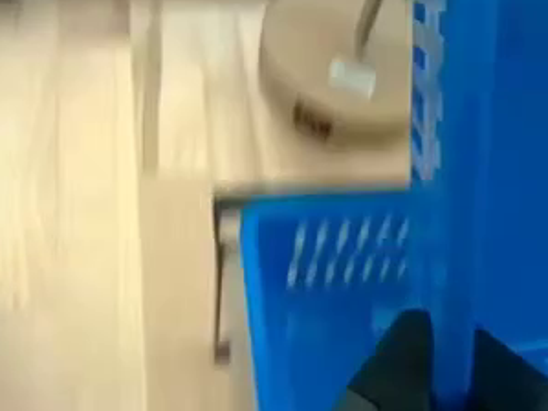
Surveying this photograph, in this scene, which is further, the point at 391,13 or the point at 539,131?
the point at 391,13

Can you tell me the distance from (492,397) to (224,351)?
0.302m

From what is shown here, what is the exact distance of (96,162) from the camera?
0.412 meters

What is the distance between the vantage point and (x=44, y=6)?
1.524ft

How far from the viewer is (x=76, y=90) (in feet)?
1.427

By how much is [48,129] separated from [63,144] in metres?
0.014

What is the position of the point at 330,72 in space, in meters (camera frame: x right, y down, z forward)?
(0.041, -0.091, 0.417)

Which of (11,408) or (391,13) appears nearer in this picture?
(11,408)

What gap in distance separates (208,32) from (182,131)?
90mm

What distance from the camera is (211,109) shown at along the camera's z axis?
44.0cm

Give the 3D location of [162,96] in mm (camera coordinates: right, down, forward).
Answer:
(-75, -75, 440)

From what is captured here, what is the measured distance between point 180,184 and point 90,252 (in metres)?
0.071

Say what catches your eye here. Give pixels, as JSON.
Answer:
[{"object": "blue basket", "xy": [446, 193]}, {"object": "shelf", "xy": [341, 283]}]

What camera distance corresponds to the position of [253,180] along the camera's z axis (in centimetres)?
41.6

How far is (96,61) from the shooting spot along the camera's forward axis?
0.448 m

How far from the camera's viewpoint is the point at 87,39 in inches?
17.96

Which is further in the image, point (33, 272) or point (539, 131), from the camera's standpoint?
point (33, 272)

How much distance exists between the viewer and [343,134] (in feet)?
1.373
